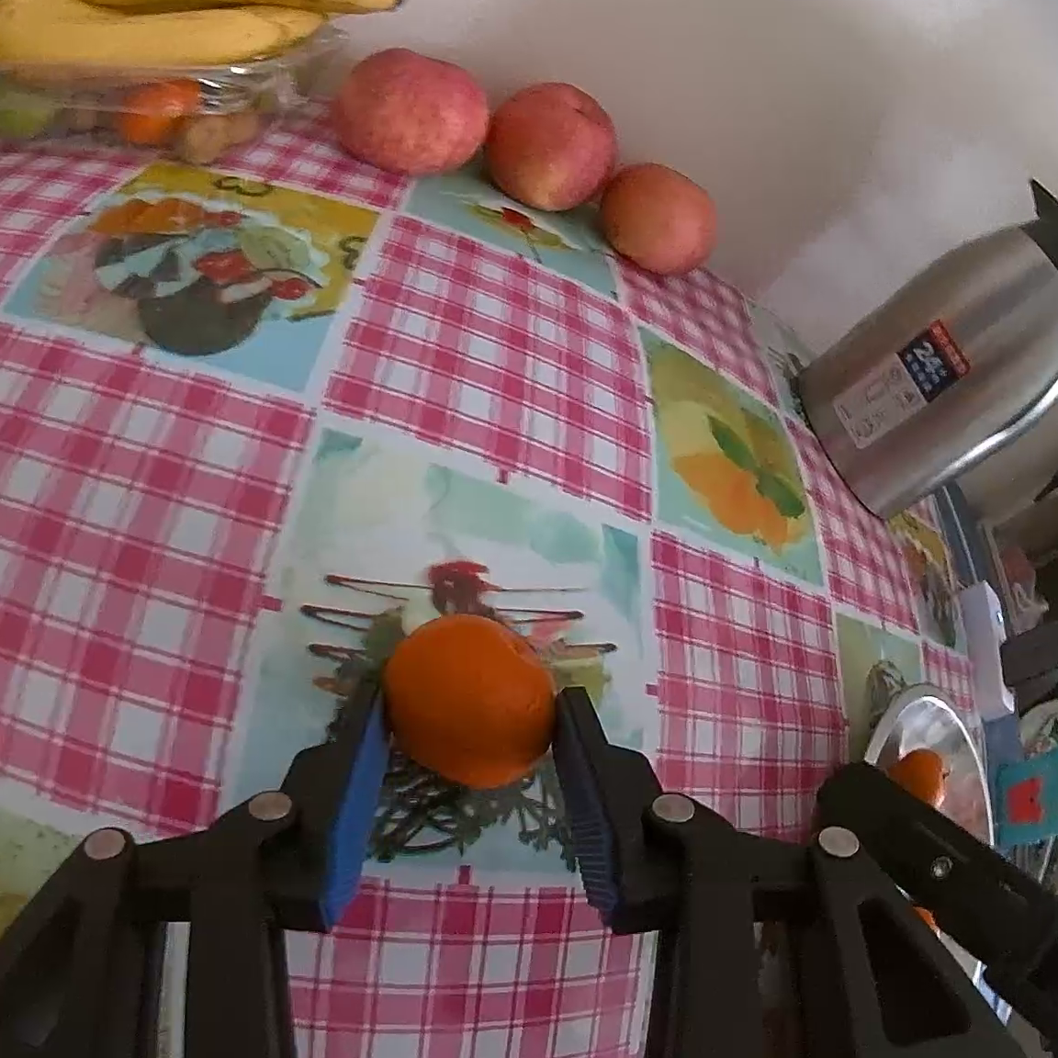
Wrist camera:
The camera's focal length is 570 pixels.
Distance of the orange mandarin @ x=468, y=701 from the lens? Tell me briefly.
From where the picture was taken, the orange mandarin @ x=468, y=701 is about 10.9 centimetres away.

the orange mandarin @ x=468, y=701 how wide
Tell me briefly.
Measured across, the orange mandarin @ x=468, y=701 comes to 3.9 centimetres.

